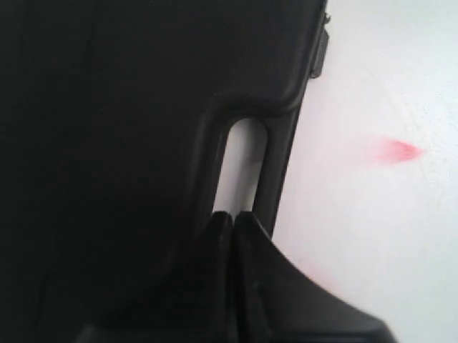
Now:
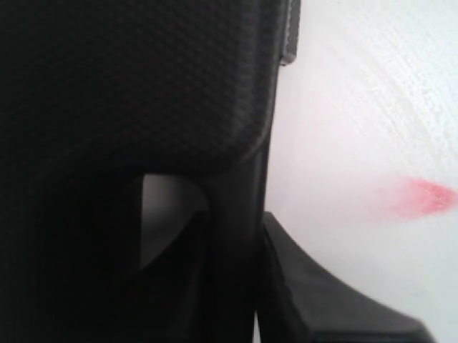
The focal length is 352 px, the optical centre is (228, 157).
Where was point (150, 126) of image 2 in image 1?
[258, 84]
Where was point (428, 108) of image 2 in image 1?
[400, 99]
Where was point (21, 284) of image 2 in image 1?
[199, 147]
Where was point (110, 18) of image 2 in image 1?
[247, 41]
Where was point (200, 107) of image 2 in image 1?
[279, 77]
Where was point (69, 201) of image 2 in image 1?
[221, 114]
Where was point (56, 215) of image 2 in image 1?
[216, 119]
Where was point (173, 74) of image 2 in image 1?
[270, 64]
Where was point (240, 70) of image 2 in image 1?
[297, 63]
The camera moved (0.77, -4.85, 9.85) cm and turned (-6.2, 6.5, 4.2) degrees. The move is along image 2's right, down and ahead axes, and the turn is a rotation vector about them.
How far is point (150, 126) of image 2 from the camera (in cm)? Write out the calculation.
Same point in image 1: (258, 84)
Lens distortion: small
Corrected for the turn = (258, 84) rotated by (6.2, -6.5, -4.2) degrees = (211, 43)
Shift in y = 43 − 126 = -83 px
Pixels from centre = 43 − 157 = -114 px
Depth = (focal length × move down − pixels from centre × move ahead) ÷ shift = (352 × (-4.85) − (-114) × 9.85) ÷ (-83) = (-1707.2 − (-1122.9)) ÷ (-83) = -584.3 ÷ (-83) = 7.0 cm
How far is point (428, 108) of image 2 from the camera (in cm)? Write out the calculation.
Same point in image 1: (400, 99)
Lens distortion: small
Corrected for the turn = (400, 99) rotated by (6.2, -6.5, -4.2) degrees = (351, 52)
Shift in x = 351 − 428 = -77 px
Pixels from centre = 351 − 228 = 123 px
Depth = (focal length × move right − pixels from centre × move ahead) ÷ shift = (352 × 0.77 − 123 × 9.85) ÷ (-77) = (271.04 − 1211.55) ÷ (-77) = -940.51 ÷ (-77) = 12.2 cm
